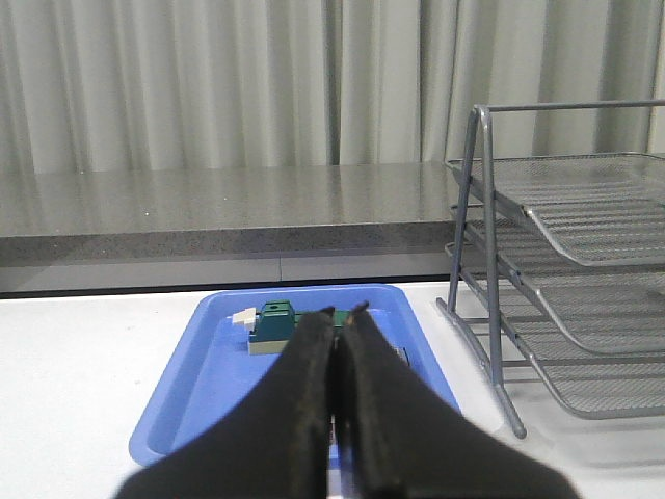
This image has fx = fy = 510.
**Which is the more faraway one, the spot at pixel [333, 239] or the spot at pixel [627, 422]?**
The spot at pixel [333, 239]

**I'd like the distance from the camera to the spot at pixel [563, 24].**
124.6 cm

**how far between the spot at pixel [627, 422] and the spot at pixel [333, 239]**
41.6 cm

**what depth is the spot at pixel [481, 448] at**
6.3 cm

**Pick the farther one: the spot at pixel [77, 134] or the spot at pixel [248, 363].**
The spot at pixel [77, 134]

**Estimate, in the real 3D scene, the distance from the spot at pixel [72, 135] to the spot at pixel [248, 363].**
96.5 cm

